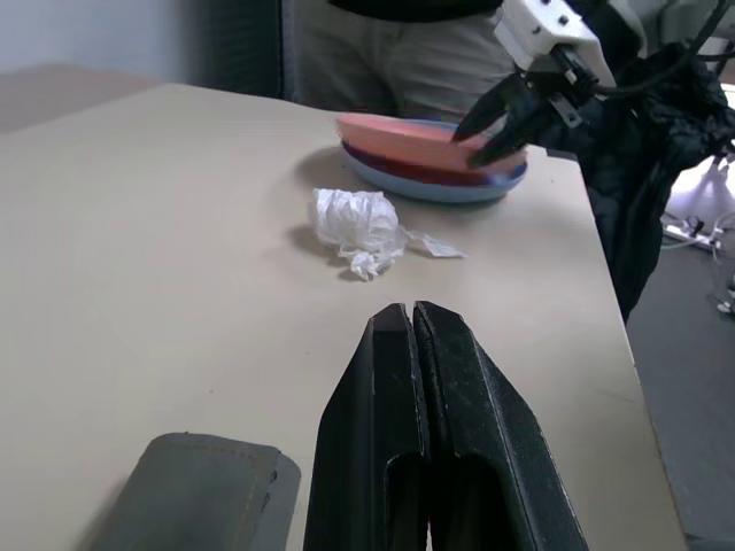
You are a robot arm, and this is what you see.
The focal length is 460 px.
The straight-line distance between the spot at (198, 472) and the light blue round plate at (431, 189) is 29.7 centimetres.
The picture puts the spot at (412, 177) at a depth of 38.6 centimetres.
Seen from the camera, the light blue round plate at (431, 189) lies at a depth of 38.9 centimetres.
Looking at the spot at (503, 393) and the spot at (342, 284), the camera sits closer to the spot at (503, 393).
